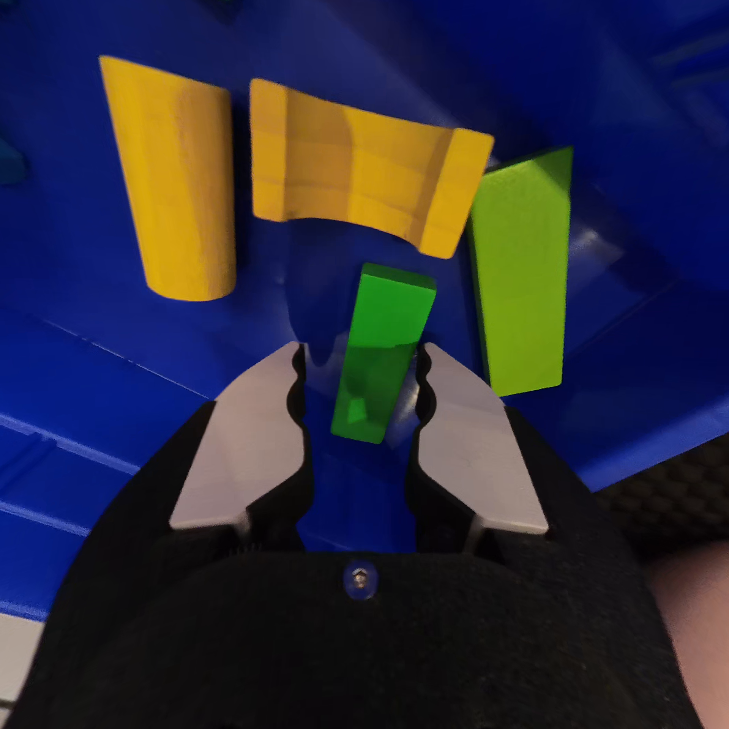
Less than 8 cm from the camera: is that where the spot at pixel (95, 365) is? No
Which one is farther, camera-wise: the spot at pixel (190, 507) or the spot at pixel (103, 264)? The spot at pixel (103, 264)
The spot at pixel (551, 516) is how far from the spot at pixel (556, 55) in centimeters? 9.9 cm
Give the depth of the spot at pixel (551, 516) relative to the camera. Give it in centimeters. 6.3 cm
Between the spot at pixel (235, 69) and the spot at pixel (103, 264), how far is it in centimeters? 9.7 cm
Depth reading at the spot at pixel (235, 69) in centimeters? 9.4 cm
